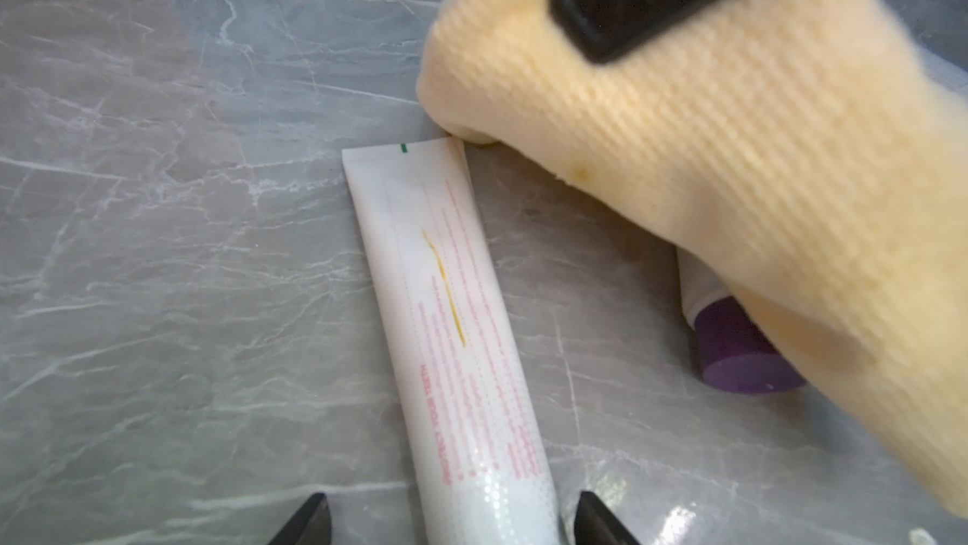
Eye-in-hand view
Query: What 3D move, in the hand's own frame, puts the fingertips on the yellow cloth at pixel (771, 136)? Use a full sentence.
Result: In the gripper frame, the offset from the fingertips to the yellow cloth at pixel (771, 136) is 55 millimeters right, 84 millimeters up and 7 millimeters forward.
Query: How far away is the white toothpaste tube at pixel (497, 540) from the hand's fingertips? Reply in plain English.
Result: Straight-line range from the fingertips to the white toothpaste tube at pixel (497, 540): 14 millimeters.
